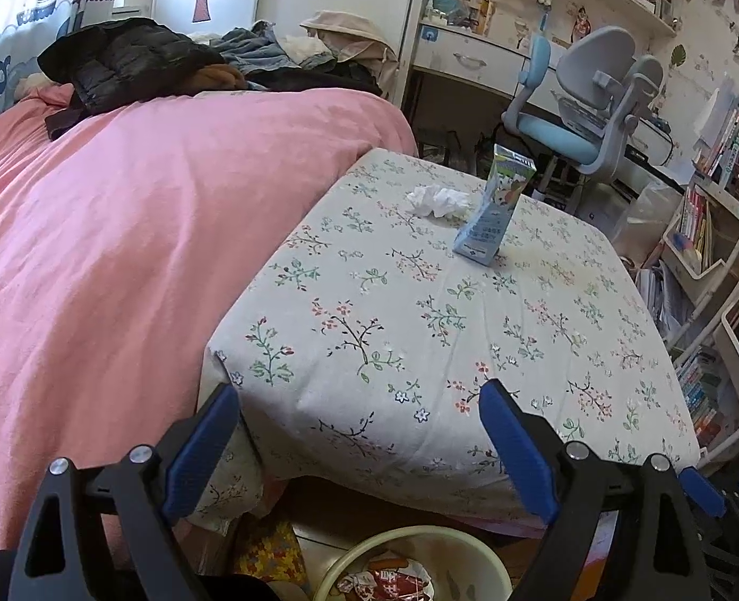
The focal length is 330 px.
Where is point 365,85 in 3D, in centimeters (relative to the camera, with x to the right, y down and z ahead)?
(-0.7, -64.0, 82.1)

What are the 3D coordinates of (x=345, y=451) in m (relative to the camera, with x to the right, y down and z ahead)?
(-0.016, 0.104, 0.208)

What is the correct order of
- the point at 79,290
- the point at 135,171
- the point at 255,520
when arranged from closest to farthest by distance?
the point at 79,290
the point at 135,171
the point at 255,520

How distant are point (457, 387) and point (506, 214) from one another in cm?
18.6

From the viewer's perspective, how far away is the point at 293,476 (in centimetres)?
28.5

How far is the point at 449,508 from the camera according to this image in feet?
0.861

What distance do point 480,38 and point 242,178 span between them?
3.736ft

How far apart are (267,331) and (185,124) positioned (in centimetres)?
39.0

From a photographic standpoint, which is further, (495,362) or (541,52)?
(541,52)

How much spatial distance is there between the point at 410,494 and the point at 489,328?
16.0 cm

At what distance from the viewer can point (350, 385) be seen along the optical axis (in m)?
0.198

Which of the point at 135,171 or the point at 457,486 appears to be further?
the point at 135,171

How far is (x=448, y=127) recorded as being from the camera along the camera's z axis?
5.090 ft

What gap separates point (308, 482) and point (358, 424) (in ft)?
1.314

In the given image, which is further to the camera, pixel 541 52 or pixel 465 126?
pixel 465 126

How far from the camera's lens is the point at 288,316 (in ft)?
0.746

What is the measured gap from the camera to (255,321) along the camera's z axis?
21.7cm

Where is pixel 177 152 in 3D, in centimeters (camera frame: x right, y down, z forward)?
(-21.9, -17.1, 30.0)

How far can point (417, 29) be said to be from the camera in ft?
2.838

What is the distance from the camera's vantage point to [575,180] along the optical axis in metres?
1.320

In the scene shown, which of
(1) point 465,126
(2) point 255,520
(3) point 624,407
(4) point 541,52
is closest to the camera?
(3) point 624,407

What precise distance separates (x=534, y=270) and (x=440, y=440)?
259mm

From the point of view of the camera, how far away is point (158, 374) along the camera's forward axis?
17.1 centimetres
